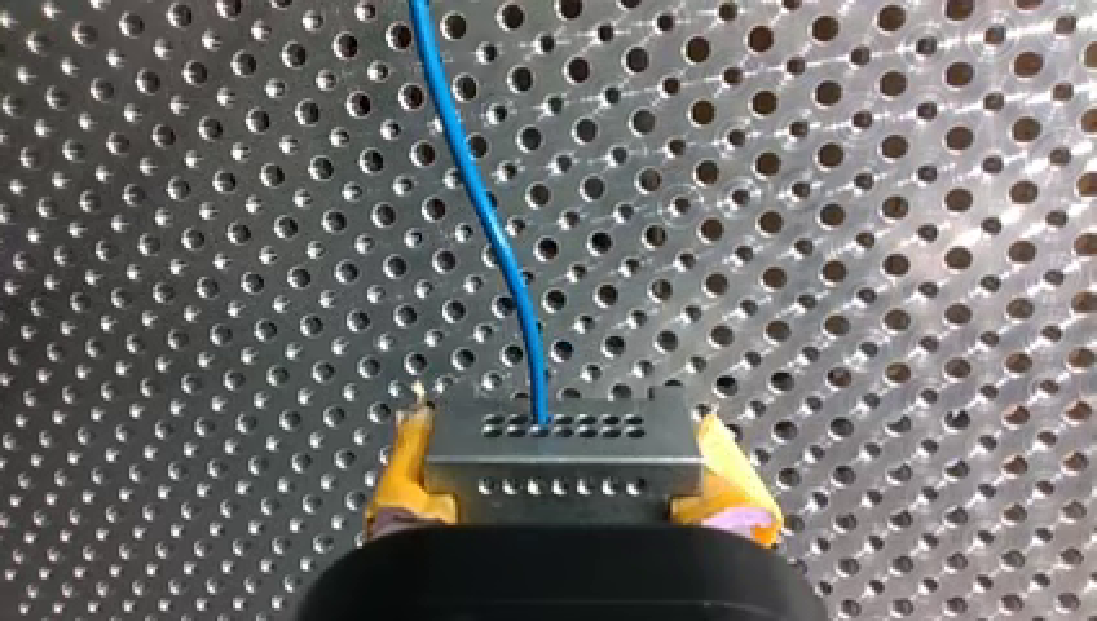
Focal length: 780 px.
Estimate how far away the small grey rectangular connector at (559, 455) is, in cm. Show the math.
Real size: about 4.3 cm
Endpoints: (428, 455), (699, 455)
Size in pixels = 699 - 428 = 271 px
Depth = focal length * real size / size in pixels = 780 * 4.3 / 271 = 12.4 cm
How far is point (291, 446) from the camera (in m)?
0.334
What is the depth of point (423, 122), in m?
0.280
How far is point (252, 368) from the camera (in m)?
0.325
